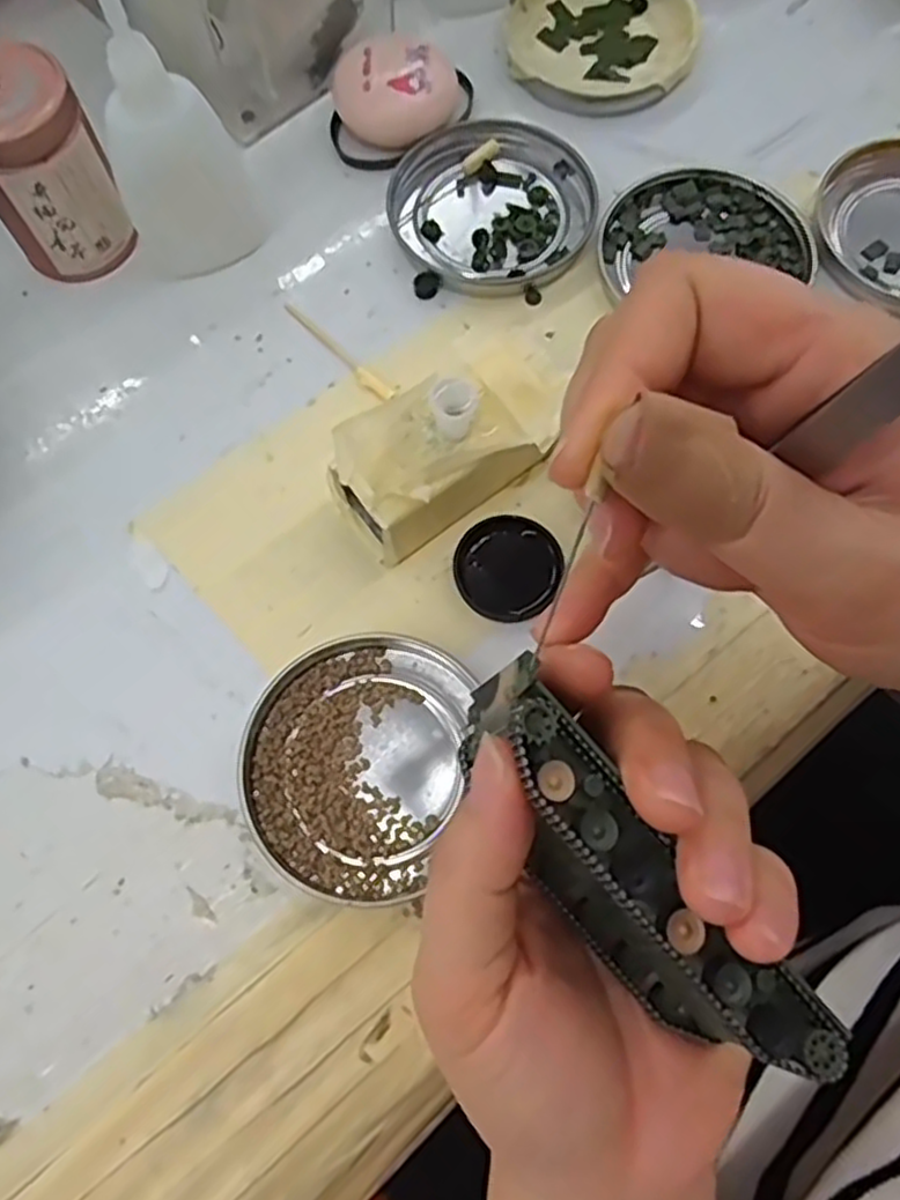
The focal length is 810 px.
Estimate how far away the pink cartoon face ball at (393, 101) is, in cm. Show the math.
Endpoints: (332, 101), (472, 101)
Actual span ≈ 5.6 cm
Span in the image = 472 - 332 = 140 px
Depth = focal length · actual span / span in the image = 810 · 5.6 / 140 = 32.4 cm
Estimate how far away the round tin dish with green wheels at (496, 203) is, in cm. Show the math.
Endpoints: (386, 207), (599, 207)
Actual span ≈ 8.3 cm
Span in the image = 599 - 386 = 213 px
Depth = focal length · actual span / span in the image = 810 · 8.3 / 213 = 31.6 cm
